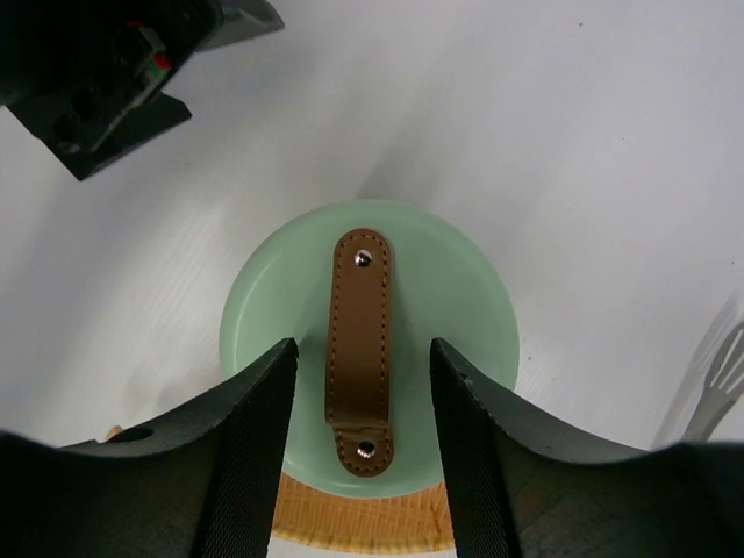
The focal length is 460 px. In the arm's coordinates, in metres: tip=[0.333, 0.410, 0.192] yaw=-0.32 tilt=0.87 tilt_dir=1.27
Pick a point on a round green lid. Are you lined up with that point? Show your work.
Round green lid: at (450, 295)
Spot straight below the gripper: (360, 344)
Error right in the image ≈ 0.029 m
Error up in the image ≈ 0.016 m
Image right, in the arm's axes = (cos(yaw), sin(yaw)) = (cos(-0.32), sin(-0.32)) = (0.949, -0.315)
Image up, in the arm's axes = (-sin(yaw), cos(yaw)) = (0.315, 0.949)
Move = error right · image right + error up · image up = 0.029 · (0.949, -0.315) + 0.016 · (0.315, 0.949) = (0.033, 0.006) m
Target = tip + move = (0.333, 0.410) + (0.033, 0.006) = (0.366, 0.416) m
Distance to move = √(0.033² + 0.006²) = 0.034 m
Lined up (within 0.02 m)? 0.034 ≥ 0.02, so no
